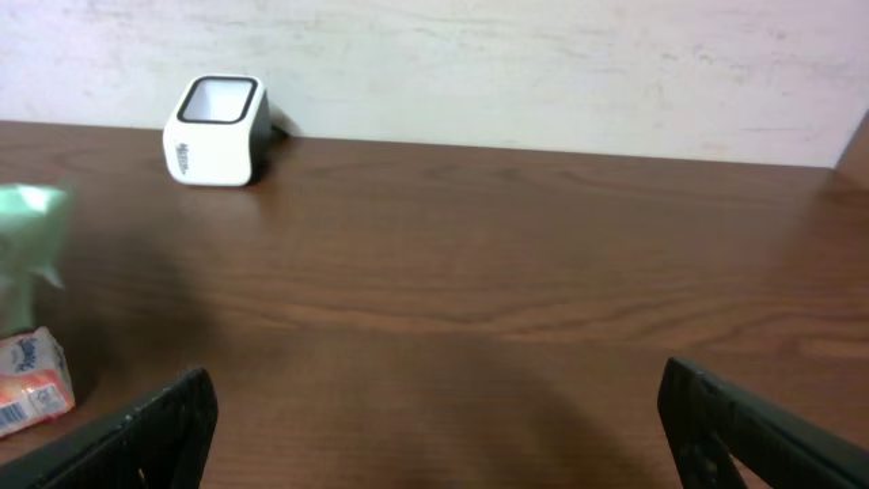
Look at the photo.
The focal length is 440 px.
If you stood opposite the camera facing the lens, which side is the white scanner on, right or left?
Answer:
Right
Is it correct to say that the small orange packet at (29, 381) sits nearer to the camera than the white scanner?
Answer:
Yes
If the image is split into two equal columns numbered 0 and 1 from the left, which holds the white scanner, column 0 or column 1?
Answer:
Column 0
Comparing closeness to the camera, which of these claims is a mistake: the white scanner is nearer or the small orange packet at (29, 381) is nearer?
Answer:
The white scanner is nearer
